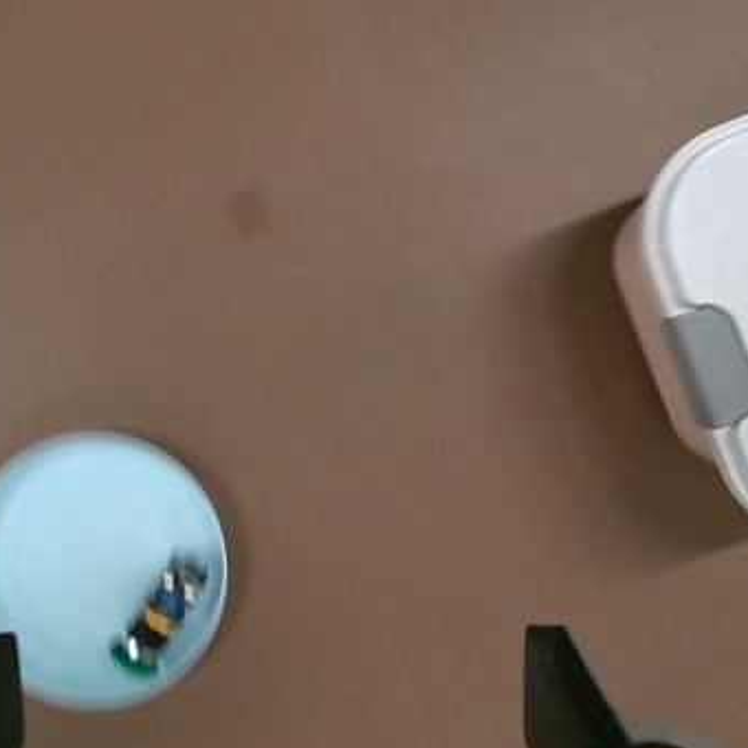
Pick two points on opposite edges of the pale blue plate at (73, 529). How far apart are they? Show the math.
Physical span ≈ 18.8 cm
Edge pixels: (7, 465), (186, 672)
Span in pixels = √((186 - 7)² + (672 - 465)²) = 274 px
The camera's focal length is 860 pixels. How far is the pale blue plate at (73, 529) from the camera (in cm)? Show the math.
Distance = focal length × physical span / span in pixels = 860 × 18.8 / 274 = 59.0 cm
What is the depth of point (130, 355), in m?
0.607
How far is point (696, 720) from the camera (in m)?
0.607
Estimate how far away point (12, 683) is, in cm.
14.7
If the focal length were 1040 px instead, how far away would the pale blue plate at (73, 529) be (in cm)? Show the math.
Distance = focal length × physical span / span in pixels = 1040 × 18.8 / 274 = 71.4 cm
